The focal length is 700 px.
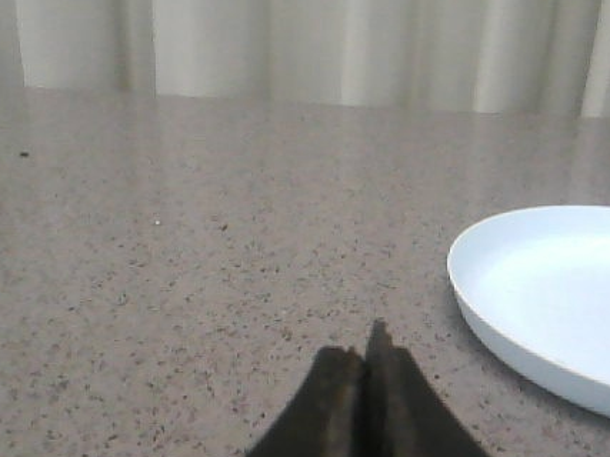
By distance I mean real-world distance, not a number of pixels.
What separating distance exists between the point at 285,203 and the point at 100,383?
20.0 cm

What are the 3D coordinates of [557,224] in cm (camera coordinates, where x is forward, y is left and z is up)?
(38.1, -14.1, 0.2)

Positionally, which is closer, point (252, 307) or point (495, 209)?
point (252, 307)

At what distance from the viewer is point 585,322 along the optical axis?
30.8cm

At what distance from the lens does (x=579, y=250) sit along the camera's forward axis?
1.229 ft

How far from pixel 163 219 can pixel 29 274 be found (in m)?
0.087

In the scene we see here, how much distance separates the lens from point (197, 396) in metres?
0.256

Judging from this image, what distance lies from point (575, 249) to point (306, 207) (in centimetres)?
16.0

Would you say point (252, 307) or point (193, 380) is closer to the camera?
point (193, 380)

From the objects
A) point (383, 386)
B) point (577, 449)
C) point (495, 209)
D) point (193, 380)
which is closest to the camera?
point (383, 386)

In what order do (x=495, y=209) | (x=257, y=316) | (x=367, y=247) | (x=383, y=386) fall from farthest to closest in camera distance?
1. (x=495, y=209)
2. (x=367, y=247)
3. (x=257, y=316)
4. (x=383, y=386)

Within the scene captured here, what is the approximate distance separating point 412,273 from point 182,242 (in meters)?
0.124

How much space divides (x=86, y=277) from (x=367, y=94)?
413 mm

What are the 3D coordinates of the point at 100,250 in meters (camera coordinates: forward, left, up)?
(0.370, 0.104, -0.011)

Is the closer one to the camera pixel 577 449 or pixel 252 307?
pixel 577 449

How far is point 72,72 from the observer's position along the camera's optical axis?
2.334 ft

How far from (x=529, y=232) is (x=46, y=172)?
1.030ft

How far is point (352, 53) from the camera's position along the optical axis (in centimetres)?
67.2

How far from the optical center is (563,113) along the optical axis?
27.36 inches

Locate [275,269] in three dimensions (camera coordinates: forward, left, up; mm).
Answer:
(353, 15, -20)

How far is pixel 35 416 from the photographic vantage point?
9.67 inches

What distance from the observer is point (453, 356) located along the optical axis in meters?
0.283

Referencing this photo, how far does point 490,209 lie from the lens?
440mm
